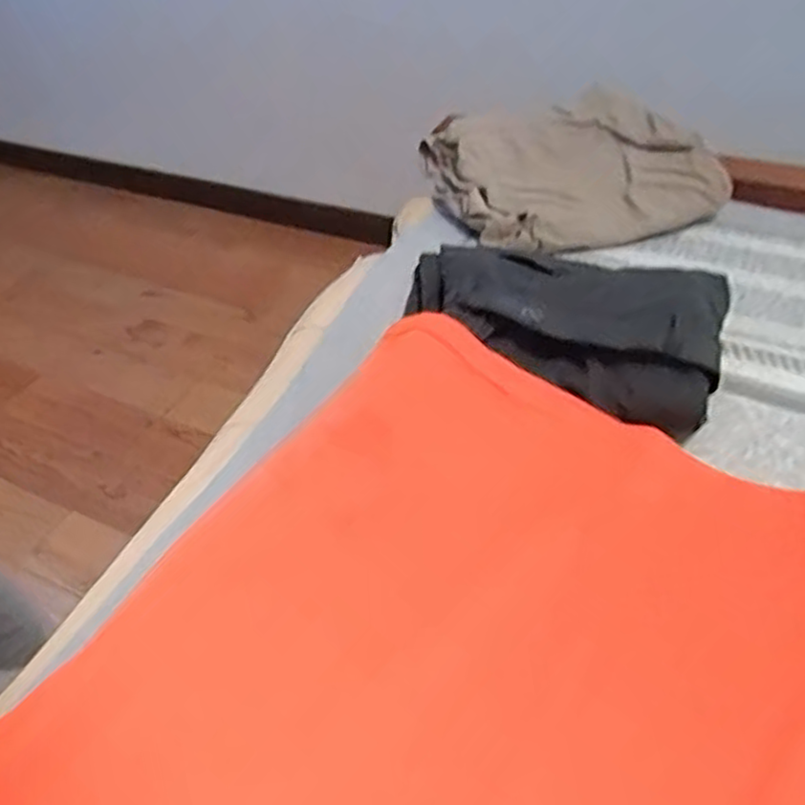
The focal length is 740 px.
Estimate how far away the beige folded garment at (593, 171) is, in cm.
82.9
